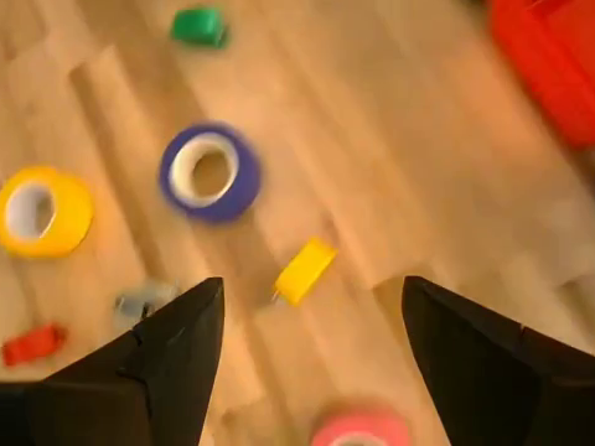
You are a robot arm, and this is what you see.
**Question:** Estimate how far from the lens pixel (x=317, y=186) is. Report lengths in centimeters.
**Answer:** 26.3 centimeters.

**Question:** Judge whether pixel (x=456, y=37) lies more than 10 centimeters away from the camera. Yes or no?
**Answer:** Yes.

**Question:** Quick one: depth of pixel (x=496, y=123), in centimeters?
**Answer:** 24.7 centimeters.

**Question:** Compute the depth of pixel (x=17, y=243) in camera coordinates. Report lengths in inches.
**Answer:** 10.6 inches.

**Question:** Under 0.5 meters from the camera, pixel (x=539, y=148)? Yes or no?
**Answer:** Yes.

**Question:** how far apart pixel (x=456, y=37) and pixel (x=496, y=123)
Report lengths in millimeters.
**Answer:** 61 millimeters.

